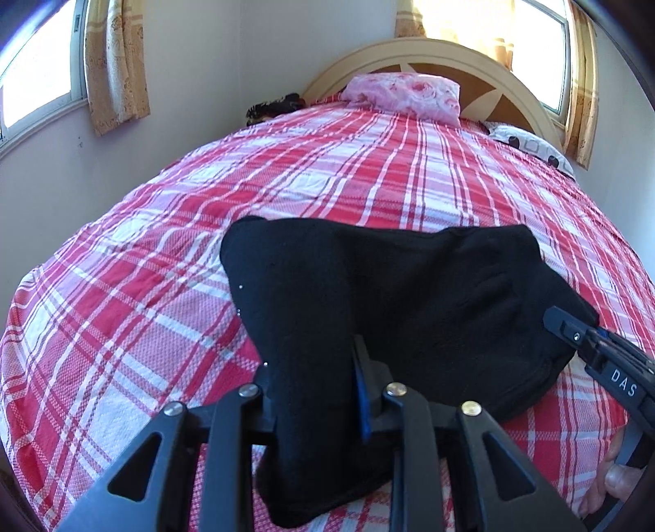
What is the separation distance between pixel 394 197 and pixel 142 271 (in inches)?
10.92

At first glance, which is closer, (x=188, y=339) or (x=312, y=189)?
(x=188, y=339)

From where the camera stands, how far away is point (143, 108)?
0.73 metres

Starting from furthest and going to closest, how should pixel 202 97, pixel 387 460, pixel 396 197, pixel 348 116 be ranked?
pixel 202 97
pixel 348 116
pixel 396 197
pixel 387 460

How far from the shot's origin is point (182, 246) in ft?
0.68

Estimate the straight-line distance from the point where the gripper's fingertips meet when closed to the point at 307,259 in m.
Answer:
0.05

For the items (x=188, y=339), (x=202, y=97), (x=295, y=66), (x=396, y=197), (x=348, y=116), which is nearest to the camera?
(x=188, y=339)

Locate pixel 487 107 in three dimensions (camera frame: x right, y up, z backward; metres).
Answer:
(1.046, 1.078, -1.020)

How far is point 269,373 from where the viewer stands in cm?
9.0

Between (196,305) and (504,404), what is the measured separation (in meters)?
0.21

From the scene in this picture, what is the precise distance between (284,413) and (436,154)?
610mm

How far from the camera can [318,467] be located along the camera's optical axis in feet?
0.23

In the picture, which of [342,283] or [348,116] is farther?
[348,116]

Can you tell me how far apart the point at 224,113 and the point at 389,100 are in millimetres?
1117

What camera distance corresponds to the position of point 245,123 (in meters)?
1.58

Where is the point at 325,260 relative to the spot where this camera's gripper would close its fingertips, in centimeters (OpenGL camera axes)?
(0.3, 4.5, -0.4)

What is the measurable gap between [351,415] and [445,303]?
9.5cm

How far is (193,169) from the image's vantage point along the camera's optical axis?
36.2cm

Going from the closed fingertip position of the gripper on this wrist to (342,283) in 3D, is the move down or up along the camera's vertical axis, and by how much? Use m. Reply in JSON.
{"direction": "up", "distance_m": 0.033}

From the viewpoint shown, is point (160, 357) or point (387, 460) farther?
point (160, 357)

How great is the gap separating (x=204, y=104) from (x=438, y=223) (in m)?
1.60

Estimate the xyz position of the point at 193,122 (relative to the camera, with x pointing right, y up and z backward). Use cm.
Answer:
(-75.0, 93.4, -113.5)

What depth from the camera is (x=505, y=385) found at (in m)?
0.10

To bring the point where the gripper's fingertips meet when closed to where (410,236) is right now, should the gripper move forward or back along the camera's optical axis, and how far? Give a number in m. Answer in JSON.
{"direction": "forward", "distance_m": 0.039}

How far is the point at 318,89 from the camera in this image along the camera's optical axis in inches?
51.34

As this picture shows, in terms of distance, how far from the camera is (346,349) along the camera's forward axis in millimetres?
101

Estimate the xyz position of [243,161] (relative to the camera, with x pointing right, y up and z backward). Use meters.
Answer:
(-0.125, 0.194, -0.365)
